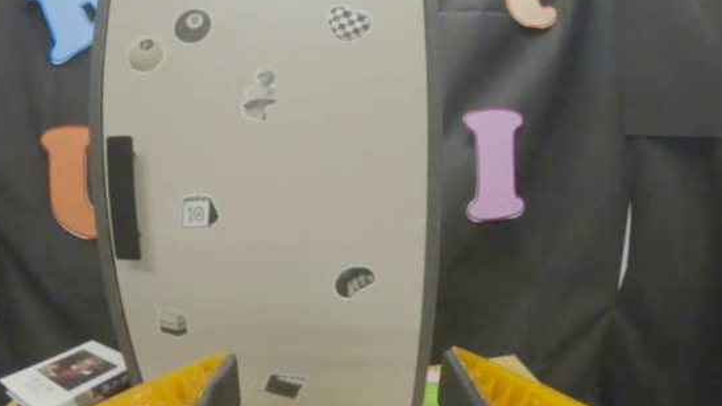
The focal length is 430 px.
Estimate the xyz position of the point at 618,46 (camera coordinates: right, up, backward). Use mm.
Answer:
(773, 527, -1039)

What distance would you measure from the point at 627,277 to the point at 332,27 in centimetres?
114.5

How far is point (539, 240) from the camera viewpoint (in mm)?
1182

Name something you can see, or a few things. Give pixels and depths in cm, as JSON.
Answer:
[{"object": "white box", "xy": [67, 378], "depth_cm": 62.1}, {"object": "shoe cabinet", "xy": [281, 160], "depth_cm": 44.0}, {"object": "dark vertical handle", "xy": [121, 197], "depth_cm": 41.0}]

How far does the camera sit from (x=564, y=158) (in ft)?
3.758

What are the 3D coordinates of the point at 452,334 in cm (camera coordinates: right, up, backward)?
(27.6, -44.4, -121.1)

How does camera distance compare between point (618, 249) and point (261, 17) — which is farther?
point (618, 249)

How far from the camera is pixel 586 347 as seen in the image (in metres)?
1.108

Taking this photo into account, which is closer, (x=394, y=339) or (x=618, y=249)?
(x=394, y=339)

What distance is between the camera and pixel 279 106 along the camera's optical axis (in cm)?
43.0

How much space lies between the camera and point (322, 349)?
48.8 cm

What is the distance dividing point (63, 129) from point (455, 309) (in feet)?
4.058

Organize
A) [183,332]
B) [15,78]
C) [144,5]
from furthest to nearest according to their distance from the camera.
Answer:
1. [15,78]
2. [183,332]
3. [144,5]

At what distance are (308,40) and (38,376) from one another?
2.766 feet

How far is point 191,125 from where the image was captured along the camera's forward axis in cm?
42.0

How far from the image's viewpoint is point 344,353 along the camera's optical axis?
0.494 m

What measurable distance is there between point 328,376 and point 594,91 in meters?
1.073

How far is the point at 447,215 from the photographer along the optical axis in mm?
1141
